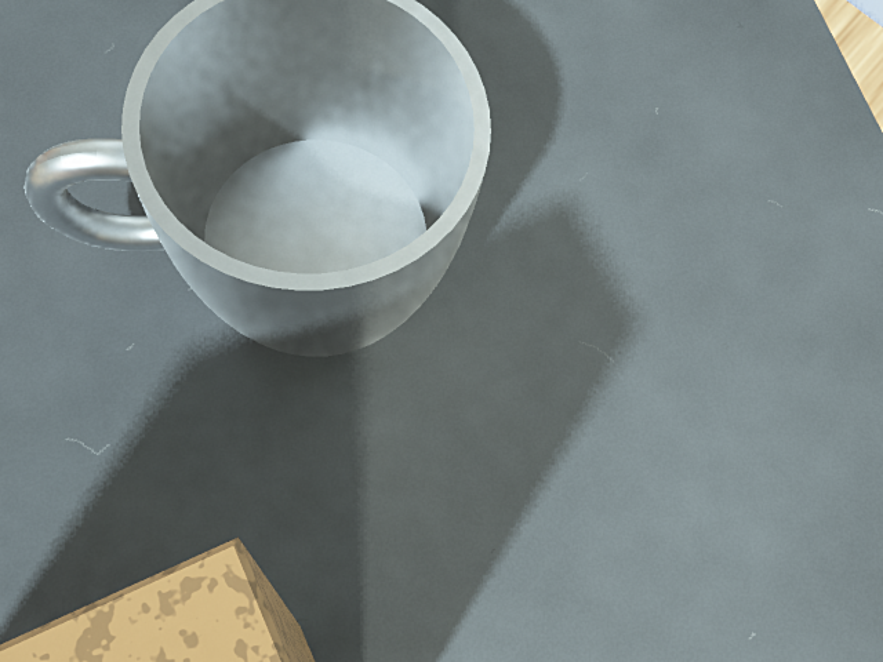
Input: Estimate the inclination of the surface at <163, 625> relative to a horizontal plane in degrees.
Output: 0
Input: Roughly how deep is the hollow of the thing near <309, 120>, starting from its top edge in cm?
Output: 7
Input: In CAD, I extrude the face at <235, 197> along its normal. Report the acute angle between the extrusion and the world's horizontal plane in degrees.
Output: 90
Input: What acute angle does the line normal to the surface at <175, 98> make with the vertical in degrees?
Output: 88
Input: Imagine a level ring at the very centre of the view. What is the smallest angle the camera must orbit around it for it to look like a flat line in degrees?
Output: 70
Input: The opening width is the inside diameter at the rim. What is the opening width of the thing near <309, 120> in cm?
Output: 8
